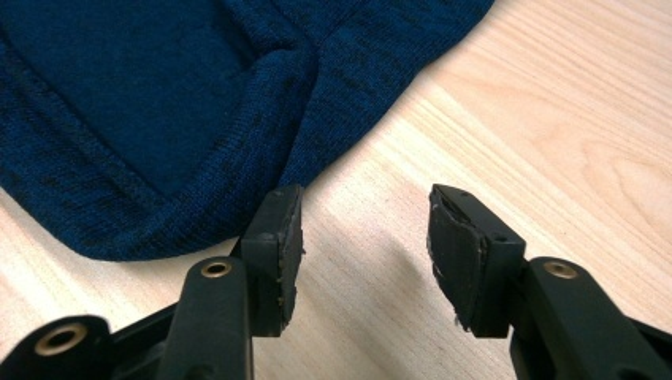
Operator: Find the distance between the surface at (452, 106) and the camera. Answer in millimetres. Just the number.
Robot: 150
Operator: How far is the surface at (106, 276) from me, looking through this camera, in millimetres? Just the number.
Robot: 110
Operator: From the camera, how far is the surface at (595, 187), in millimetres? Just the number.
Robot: 137
